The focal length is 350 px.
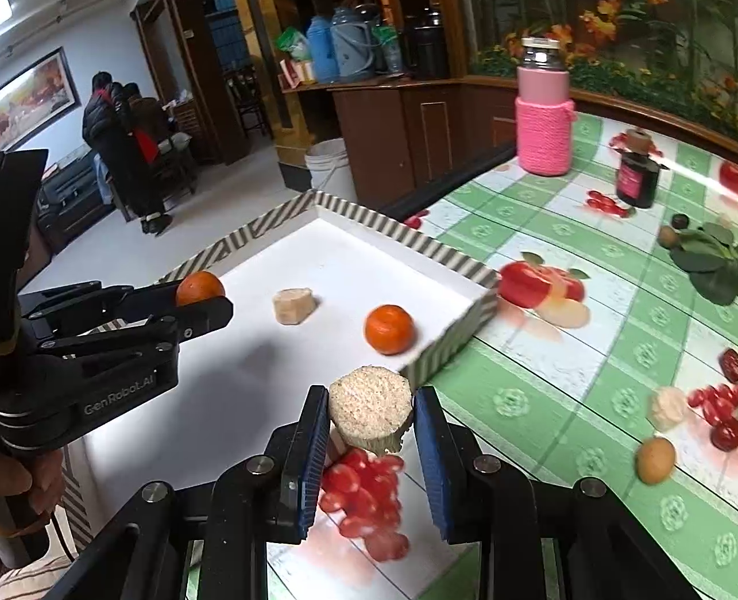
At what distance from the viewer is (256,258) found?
341mm

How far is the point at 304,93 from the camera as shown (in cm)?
175.1

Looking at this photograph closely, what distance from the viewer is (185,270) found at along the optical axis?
29.7 cm

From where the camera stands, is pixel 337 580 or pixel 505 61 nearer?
pixel 337 580

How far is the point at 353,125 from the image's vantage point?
1.516 metres

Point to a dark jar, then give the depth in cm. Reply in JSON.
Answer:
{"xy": [634, 179], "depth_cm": 31.9}

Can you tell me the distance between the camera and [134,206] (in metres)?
2.316

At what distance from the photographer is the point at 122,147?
1986 mm

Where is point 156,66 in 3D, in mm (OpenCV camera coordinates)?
(-2683, -2991, 3181)

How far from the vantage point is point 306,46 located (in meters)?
1.428

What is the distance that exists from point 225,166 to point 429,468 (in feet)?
12.343

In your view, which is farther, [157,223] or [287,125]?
[157,223]

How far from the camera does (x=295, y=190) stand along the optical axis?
233.7 centimetres

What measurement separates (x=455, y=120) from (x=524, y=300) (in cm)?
129.8

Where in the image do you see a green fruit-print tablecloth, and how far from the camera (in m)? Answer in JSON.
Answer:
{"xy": [564, 360], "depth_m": 0.218}

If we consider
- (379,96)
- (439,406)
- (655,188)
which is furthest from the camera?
(379,96)

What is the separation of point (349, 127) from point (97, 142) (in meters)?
1.973

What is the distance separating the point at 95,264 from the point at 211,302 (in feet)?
10.259

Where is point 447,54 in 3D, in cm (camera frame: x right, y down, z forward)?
(31.1, -96.6, 113.0)

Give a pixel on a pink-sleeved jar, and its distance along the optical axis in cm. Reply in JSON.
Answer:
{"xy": [543, 124], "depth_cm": 36.5}

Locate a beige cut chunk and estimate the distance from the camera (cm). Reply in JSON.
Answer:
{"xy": [370, 408], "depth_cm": 11.1}

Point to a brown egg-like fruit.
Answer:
(655,459)
